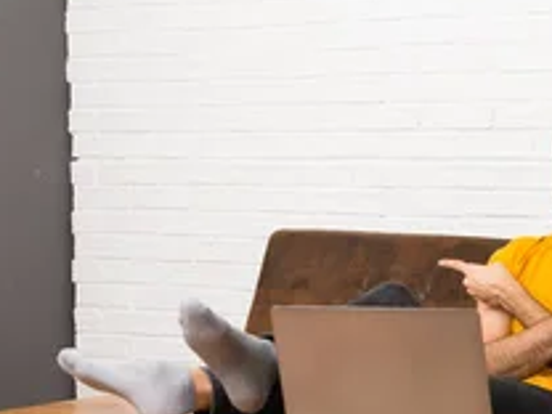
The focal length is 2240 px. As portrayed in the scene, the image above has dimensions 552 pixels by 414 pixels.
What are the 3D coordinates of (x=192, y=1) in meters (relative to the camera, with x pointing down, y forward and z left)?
(-0.52, 5.73, 0.21)

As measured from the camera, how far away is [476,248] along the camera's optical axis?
487 cm

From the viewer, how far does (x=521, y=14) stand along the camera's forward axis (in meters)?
5.10

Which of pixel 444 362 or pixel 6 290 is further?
pixel 6 290

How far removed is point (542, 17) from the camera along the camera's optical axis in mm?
5055

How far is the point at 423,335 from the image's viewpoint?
3.31 m

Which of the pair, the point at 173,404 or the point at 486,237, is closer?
the point at 173,404

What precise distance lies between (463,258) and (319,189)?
69 cm

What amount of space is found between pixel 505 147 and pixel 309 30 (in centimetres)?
63

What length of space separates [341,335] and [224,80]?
7.79ft

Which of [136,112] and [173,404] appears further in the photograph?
[136,112]

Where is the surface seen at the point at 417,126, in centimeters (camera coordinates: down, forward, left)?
(-19, 530, -34)

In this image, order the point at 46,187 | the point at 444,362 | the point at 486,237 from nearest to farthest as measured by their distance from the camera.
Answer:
the point at 444,362
the point at 486,237
the point at 46,187

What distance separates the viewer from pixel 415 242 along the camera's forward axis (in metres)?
4.97

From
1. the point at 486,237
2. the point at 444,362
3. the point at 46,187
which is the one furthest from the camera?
the point at 46,187

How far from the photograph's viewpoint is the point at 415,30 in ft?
17.4

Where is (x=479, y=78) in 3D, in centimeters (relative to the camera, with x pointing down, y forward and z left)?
(-30, 519, -47)

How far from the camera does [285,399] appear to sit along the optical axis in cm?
345

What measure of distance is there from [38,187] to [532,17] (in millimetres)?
1555

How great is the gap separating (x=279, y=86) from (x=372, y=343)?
7.44 ft

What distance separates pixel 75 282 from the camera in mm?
6056

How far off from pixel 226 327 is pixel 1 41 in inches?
100

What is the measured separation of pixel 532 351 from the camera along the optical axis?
423 centimetres
